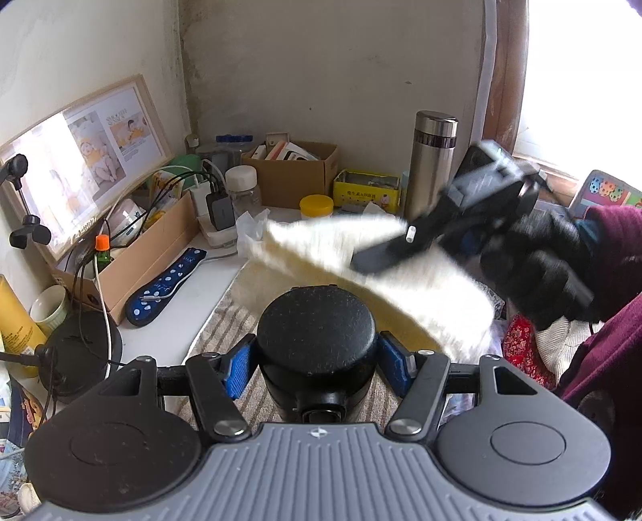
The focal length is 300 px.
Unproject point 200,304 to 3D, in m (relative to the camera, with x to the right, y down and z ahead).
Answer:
(-0.179, 0.057, 0.435)

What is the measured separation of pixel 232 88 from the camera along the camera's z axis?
626 millimetres

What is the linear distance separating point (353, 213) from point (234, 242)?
0.818 feet

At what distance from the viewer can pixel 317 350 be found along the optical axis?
4.33 inches

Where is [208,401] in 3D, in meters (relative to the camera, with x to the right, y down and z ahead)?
(-0.028, 0.035, 0.070)

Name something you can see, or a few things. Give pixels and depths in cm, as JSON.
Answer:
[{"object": "black container", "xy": [315, 333], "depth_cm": 11.7}, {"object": "steel flask", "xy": [432, 164], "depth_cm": 49.4}, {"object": "striped mat", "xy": [224, 337], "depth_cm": 38.5}, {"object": "tabletop", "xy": [180, 317], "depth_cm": 41.6}, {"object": "yellow tin", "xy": [367, 191], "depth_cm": 59.7}, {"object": "white cloth", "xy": [334, 246], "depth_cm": 17.2}]

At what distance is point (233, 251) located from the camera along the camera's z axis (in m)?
0.528

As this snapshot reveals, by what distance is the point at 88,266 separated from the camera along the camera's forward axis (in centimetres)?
35.9

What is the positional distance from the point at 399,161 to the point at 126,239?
23.06 inches

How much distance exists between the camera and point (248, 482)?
0.044 metres

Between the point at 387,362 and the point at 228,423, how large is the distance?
6.9 centimetres

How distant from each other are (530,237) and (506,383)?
0.501 feet

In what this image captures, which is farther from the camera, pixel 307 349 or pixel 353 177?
pixel 353 177

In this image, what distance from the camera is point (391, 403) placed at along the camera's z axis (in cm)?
30.9

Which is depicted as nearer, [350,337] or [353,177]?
[350,337]

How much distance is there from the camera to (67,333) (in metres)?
0.339

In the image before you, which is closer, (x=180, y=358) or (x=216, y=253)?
(x=180, y=358)

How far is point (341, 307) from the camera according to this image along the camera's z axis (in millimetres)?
127
